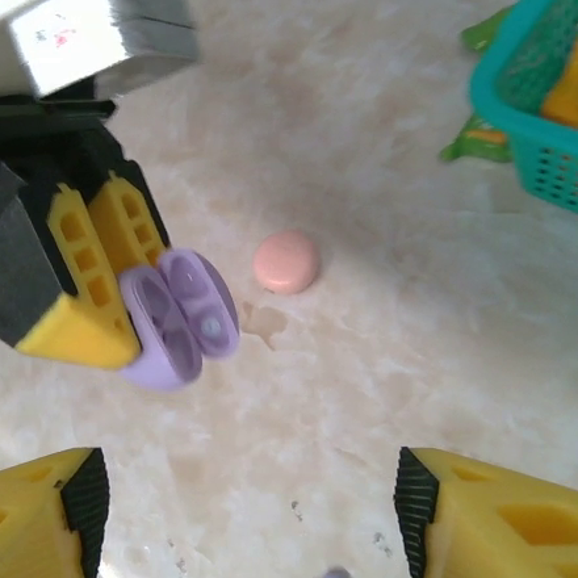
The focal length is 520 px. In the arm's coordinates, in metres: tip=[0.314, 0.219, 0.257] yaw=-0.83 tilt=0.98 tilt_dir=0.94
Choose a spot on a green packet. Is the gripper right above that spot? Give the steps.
Green packet: at (478, 138)
Going straight down, the gripper lands at: (374, 532)
Gap right in the picture ~ 0.109 m
Gap up in the picture ~ 0.255 m
Picture right, in the arm's axes = (cos(yaw), sin(yaw)) = (cos(-0.83), sin(-0.83)) = (0.675, -0.738)
Picture up, in the arm's axes = (-sin(yaw), cos(yaw)) = (0.738, 0.675)
Move = gap right * picture right + gap up * picture up = 0.109 * (0.675, -0.738) + 0.255 * (0.738, 0.675) = (0.262, 0.092) m
Goal = tip + move = (0.314, 0.219) + (0.262, 0.092) = (0.576, 0.311) m
Distance to move = sqrt(0.262**2 + 0.092**2) = 0.278 m
Lined up (within 0.02 m)? 0.278 >= 0.02, so no
